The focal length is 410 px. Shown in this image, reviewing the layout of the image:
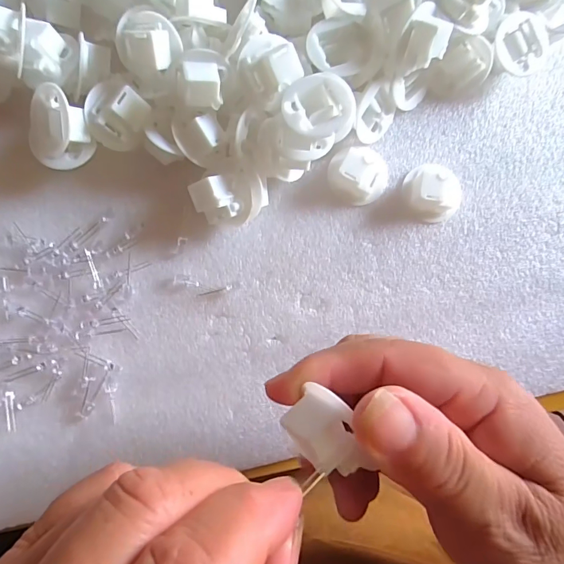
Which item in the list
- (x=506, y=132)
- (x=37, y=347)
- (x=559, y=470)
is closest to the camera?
(x=559, y=470)

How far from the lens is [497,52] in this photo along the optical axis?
0.229m

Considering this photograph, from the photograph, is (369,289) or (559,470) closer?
(559,470)

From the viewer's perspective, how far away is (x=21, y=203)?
0.219 metres

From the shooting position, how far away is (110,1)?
214mm

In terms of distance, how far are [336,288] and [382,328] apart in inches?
1.33

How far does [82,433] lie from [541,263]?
26.7cm

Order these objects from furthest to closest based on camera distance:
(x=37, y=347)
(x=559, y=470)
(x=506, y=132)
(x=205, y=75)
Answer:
(x=506, y=132)
(x=37, y=347)
(x=205, y=75)
(x=559, y=470)

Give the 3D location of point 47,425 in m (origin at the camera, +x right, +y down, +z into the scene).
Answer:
(-0.120, 0.074, 0.213)

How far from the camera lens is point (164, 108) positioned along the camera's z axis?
217 millimetres

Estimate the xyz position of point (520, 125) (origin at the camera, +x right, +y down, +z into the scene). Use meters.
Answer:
(0.140, -0.092, 0.242)

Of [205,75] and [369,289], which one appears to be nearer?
[205,75]

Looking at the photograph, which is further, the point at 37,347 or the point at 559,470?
the point at 37,347

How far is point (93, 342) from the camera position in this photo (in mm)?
217

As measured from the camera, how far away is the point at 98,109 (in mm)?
204

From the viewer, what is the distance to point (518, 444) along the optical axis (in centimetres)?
12.2

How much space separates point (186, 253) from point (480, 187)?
171 millimetres

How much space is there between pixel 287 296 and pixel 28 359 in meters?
0.138

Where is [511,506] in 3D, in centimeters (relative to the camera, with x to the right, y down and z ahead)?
(6.4, 6.3, 11.6)

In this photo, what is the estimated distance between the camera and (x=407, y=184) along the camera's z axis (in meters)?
0.233

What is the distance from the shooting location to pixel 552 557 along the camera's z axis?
118 millimetres

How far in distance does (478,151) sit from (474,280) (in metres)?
0.075

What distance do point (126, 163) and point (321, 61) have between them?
113 mm
